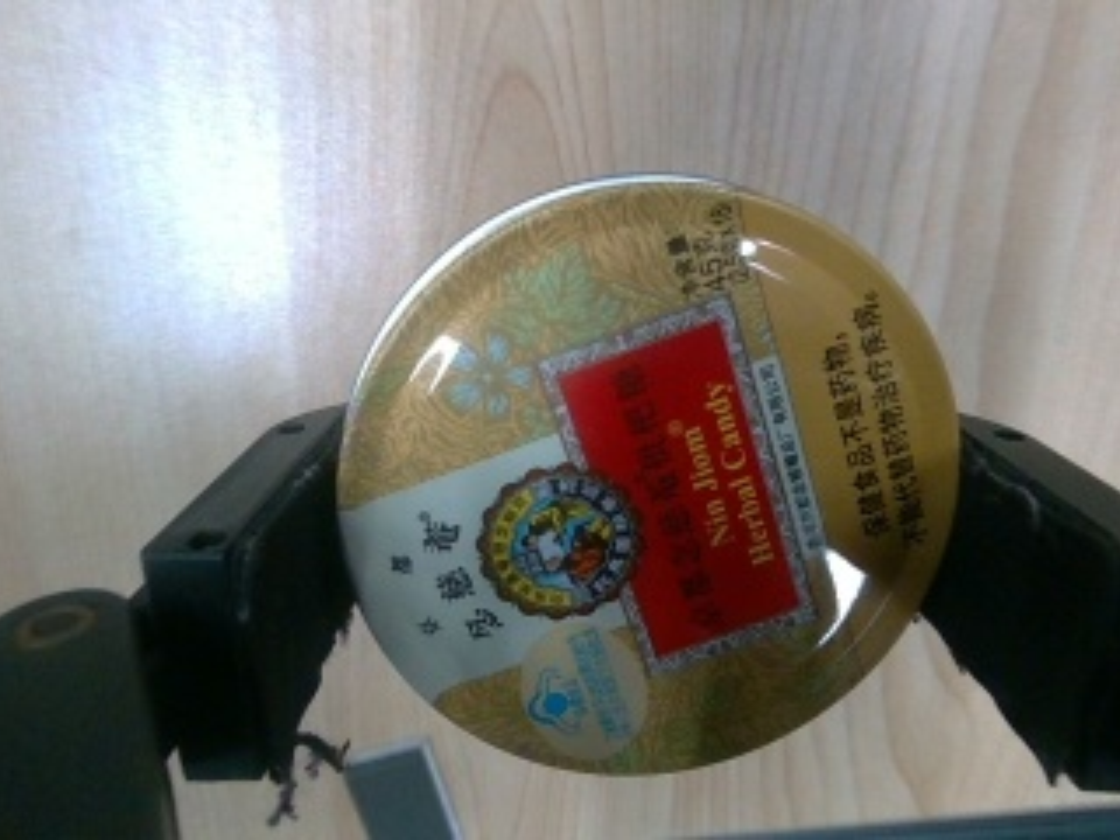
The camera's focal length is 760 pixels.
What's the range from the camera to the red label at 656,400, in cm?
about 7.8 centimeters
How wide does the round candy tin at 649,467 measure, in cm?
about 6.7 centimeters
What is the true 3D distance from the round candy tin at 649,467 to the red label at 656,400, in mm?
about 7 millimeters
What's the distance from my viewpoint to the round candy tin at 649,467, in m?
about 0.079 meters
